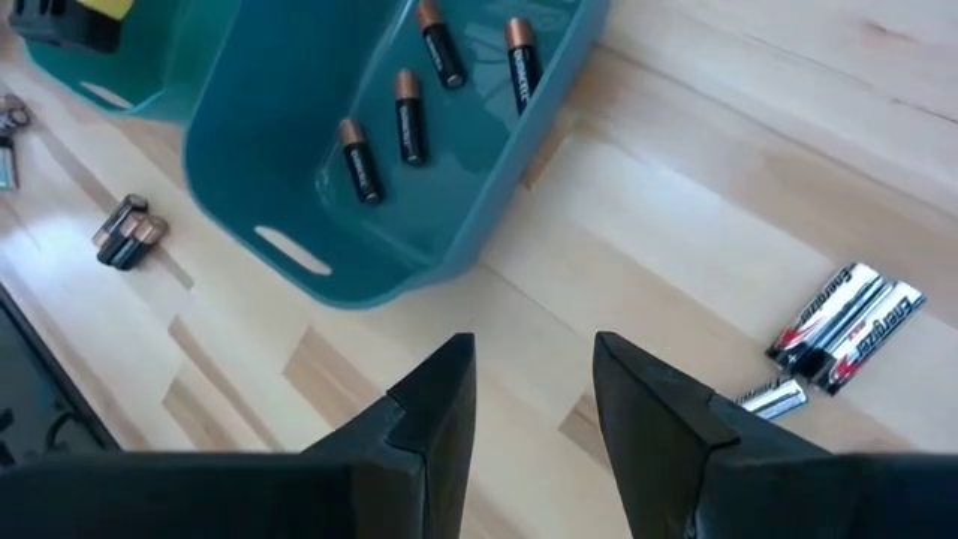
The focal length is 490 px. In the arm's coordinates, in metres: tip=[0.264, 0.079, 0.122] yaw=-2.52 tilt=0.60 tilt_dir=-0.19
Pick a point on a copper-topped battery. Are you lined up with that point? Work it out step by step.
Copper-topped battery: at (520, 38)
Spot straight below the gripper: (628, 332)
Error right in the image ≈ -0.046 m
Error up in the image ≈ 0.142 m
Image right, in the arm's axes = (cos(yaw), sin(yaw)) = (cos(-2.52), sin(-2.52)) = (-0.813, -0.582)
Image up, in the arm's axes = (-sin(yaw), cos(yaw)) = (0.582, -0.813)
Move = error right × image right + error up × image up = -0.046 × (-0.813, -0.582) + 0.142 × (0.582, -0.813) = (0.120, -0.089) m
Goal = tip + move = (0.264, 0.079) + (0.120, -0.089) = (0.384, -0.010) m
Length of the move = √(0.120² + (-0.089)²) = 0.149 m
Lined up (within 0.02 m)? 0.149 ≥ 0.02, so no
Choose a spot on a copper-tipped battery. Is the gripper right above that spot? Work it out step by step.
Copper-tipped battery: at (357, 151)
Spot straight below the gripper: (628, 332)
Error right in the image ≈ -0.141 m
Error up in the image ≈ 0.097 m
Image right, in the arm's axes = (cos(yaw), sin(yaw)) = (cos(-2.52), sin(-2.52)) = (-0.813, -0.582)
Image up, in the arm's axes = (-sin(yaw), cos(yaw)) = (0.582, -0.813)
Move = error right × image right + error up × image up = -0.141 × (-0.813, -0.582) + 0.097 × (0.582, -0.813) = (0.171, 0.003) m
Goal = tip + move = (0.264, 0.079) + (0.171, 0.003) = (0.435, 0.082) m
Length of the move = √(0.171² + 0.003²) = 0.171 m
Lined up (within 0.02 m)? 0.171 ≥ 0.02, so no
